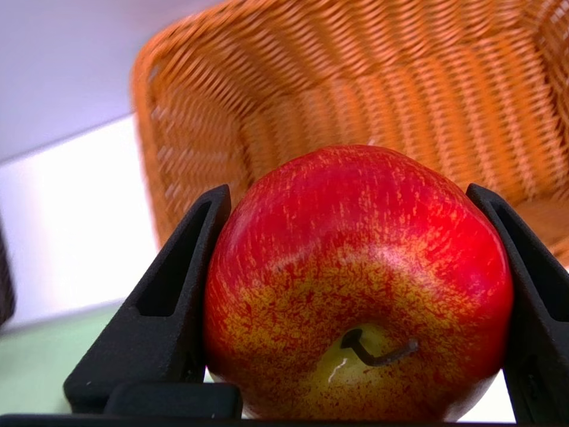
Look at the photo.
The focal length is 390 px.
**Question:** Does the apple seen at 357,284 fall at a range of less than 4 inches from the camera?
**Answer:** Yes.

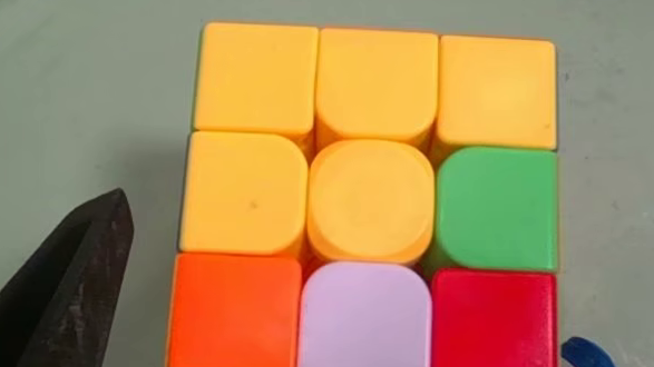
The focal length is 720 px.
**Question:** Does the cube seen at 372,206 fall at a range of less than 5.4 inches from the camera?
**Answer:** Yes.

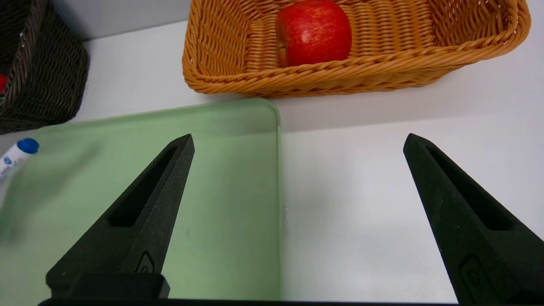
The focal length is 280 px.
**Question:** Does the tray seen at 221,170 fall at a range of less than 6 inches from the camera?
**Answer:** No.

